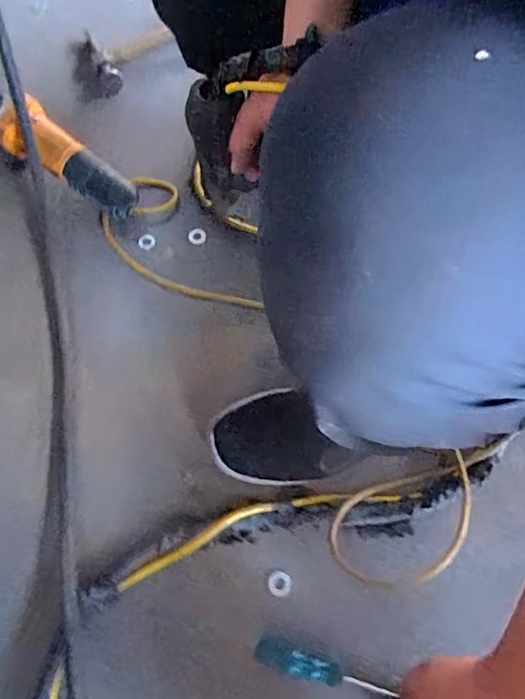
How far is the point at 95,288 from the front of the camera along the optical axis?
0.664 m

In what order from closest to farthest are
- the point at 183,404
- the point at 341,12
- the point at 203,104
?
the point at 341,12, the point at 203,104, the point at 183,404

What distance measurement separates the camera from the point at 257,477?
560mm

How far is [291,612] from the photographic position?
1.761 feet

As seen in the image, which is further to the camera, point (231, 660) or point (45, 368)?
point (45, 368)

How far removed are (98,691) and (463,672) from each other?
0.325 m

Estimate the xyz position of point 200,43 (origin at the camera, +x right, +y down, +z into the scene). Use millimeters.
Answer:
(-78, -380, 601)

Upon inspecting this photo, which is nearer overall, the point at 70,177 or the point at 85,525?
the point at 85,525

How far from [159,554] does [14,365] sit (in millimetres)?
301

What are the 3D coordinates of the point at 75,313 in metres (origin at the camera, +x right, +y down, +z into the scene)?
(-0.243, -0.047, 0.647)

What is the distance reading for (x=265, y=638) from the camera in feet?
1.723

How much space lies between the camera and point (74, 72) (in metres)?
0.822

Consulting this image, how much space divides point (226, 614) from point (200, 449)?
17.3 cm

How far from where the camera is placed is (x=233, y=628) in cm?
52.8

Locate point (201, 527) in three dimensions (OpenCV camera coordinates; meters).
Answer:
(-0.066, 0.193, 0.553)

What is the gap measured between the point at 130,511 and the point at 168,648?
139 mm

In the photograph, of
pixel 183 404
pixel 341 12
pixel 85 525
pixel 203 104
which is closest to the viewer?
pixel 341 12

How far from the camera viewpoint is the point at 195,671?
505mm

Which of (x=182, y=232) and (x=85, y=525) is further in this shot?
(x=182, y=232)

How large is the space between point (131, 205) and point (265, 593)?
52.5 cm

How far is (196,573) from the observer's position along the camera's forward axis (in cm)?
54.3

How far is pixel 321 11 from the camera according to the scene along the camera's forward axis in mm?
415

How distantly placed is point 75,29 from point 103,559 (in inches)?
33.28
